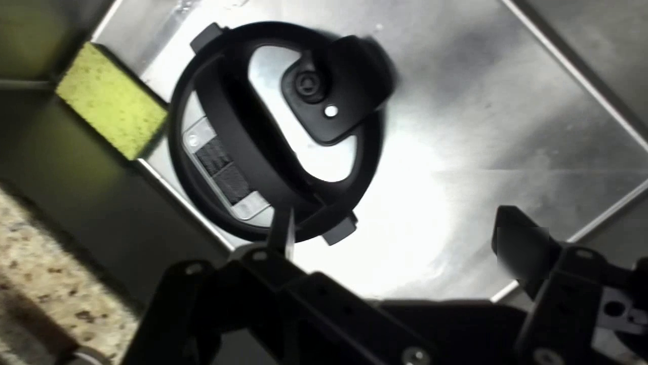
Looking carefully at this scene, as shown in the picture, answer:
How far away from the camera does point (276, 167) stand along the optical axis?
1.033ft

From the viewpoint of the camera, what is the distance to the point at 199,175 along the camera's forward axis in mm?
375

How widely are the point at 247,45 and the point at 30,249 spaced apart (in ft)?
0.792

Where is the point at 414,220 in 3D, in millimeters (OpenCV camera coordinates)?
(93, 39, 395)

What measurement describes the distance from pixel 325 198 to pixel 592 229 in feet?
0.867

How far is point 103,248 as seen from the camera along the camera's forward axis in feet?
1.025

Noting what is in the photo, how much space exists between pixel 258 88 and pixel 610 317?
0.996 ft

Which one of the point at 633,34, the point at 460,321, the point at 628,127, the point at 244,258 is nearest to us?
the point at 460,321

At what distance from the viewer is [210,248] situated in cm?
41.5

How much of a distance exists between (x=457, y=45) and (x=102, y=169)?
379 mm

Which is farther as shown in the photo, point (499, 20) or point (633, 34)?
point (499, 20)

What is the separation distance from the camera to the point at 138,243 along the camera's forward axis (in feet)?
1.128

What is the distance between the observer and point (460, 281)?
0.400 m

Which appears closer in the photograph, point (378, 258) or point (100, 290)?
point (100, 290)

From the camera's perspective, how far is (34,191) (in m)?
0.309

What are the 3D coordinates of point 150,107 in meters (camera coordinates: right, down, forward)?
(-0.191, -0.082, 0.403)

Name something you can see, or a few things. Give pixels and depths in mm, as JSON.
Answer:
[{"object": "lid", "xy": [276, 137], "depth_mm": 344}, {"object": "yellow sponge", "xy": [111, 101], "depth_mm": 407}, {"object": "basin floor", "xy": [486, 111], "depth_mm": 360}]

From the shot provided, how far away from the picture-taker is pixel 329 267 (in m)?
0.423
